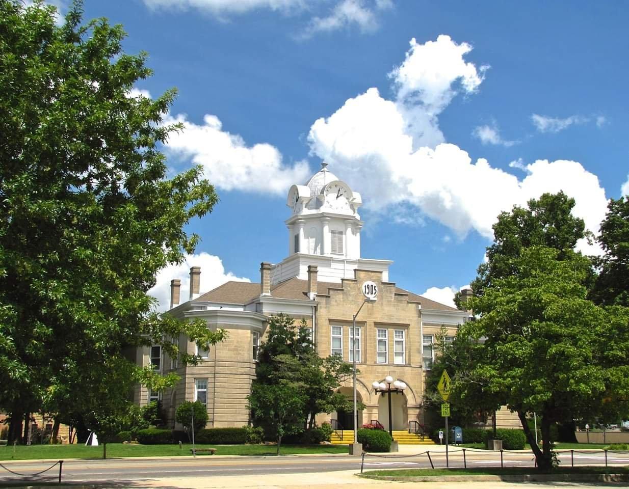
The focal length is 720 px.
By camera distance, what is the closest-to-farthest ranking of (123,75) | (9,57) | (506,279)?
(9,57) < (123,75) < (506,279)

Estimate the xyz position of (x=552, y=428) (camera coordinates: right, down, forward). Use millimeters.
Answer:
(18410, 14196, 55312)

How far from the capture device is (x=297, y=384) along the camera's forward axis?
139 ft

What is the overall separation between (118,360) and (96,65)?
699 centimetres

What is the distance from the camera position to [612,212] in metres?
42.8

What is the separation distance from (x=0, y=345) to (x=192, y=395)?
35.4 metres

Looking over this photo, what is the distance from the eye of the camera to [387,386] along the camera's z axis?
48.7 meters

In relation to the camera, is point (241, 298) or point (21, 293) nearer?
point (21, 293)

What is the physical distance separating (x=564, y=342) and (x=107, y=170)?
15890mm

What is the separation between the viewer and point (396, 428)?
176ft

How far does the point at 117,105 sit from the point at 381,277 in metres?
39.2

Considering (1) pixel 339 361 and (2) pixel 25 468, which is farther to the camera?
(1) pixel 339 361

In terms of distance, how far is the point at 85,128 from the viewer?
15867 millimetres

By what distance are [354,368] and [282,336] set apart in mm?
8162

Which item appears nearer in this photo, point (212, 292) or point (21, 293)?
point (21, 293)

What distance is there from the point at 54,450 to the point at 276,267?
32.0 m

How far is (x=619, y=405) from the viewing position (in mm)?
24484

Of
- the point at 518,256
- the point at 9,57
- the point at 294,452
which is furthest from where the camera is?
the point at 518,256

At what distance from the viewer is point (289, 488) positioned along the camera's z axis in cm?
1945

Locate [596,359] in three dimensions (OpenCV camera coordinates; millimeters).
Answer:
(9827, 4021, 24938)

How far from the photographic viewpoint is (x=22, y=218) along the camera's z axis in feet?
48.3

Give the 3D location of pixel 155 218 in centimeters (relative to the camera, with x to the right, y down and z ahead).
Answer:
(-398, -64, 1794)

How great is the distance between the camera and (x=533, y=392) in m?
24.0
